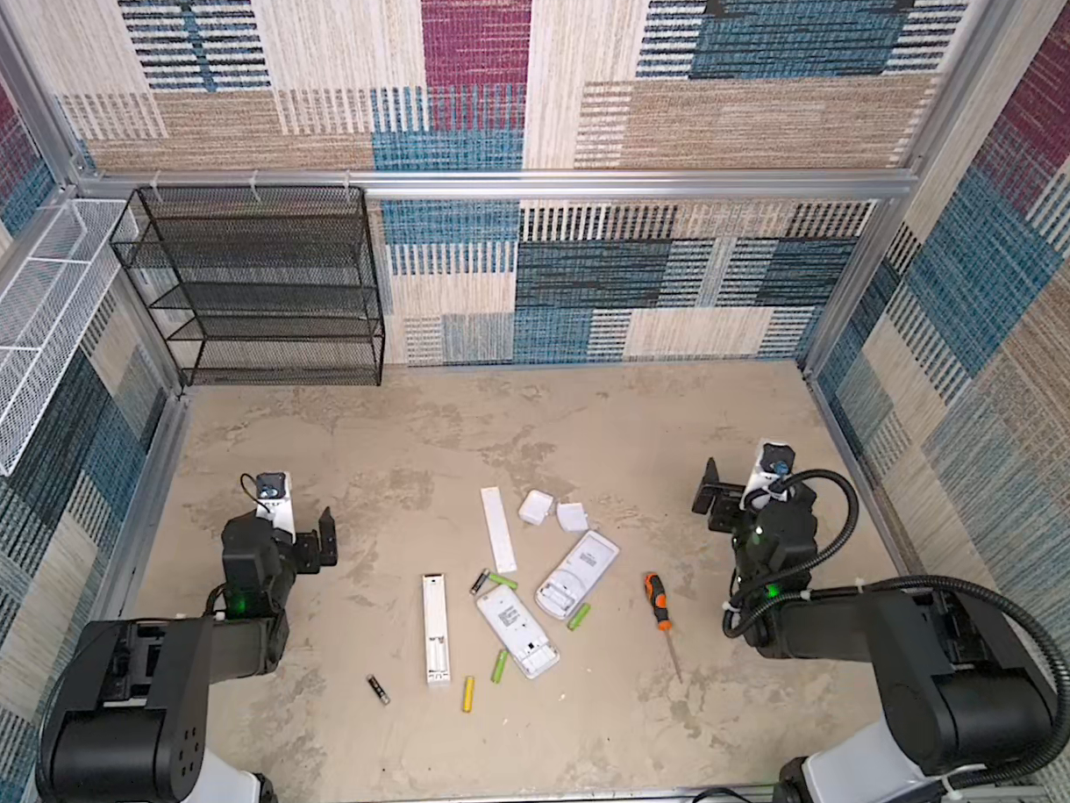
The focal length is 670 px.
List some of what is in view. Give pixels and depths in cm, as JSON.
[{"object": "long white battery cover", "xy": [494, 504], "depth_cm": 105.2}, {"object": "black wire mesh shelf", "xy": [237, 283], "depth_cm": 112.2}, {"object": "white wire mesh basket", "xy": [1, 376], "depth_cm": 75.0}]
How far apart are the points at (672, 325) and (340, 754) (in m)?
0.902
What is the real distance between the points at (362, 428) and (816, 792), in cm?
81.5
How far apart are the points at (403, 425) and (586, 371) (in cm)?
36.7
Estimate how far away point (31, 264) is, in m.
0.825
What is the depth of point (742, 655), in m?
0.898
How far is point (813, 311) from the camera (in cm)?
121.1
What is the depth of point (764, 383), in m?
1.243
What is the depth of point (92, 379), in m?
1.007
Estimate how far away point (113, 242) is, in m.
0.870
